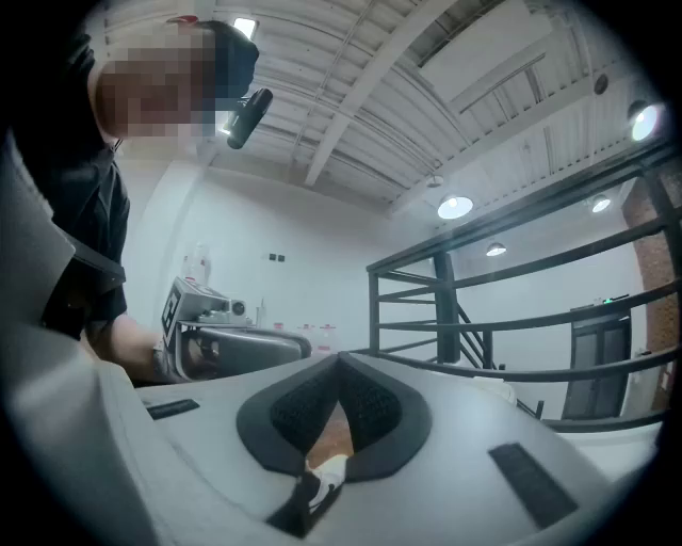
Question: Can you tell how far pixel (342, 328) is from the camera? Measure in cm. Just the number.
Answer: 238.5

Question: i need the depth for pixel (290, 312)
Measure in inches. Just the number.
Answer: 83.7

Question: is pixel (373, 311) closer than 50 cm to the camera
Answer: No.

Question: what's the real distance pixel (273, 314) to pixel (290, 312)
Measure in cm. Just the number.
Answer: 23.1

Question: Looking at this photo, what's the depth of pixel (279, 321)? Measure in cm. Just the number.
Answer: 203.6

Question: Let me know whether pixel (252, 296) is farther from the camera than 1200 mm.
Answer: Yes.

